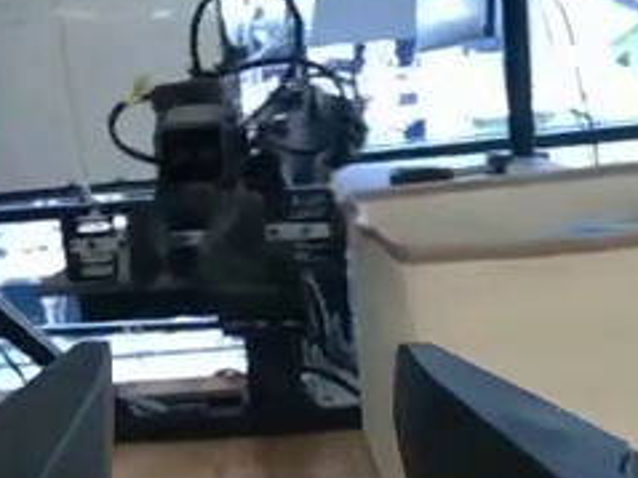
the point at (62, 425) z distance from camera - 0.075 m
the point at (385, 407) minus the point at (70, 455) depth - 0.489 m
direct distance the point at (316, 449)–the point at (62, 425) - 0.676 m
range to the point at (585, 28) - 3.781 m
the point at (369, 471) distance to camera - 0.683 m
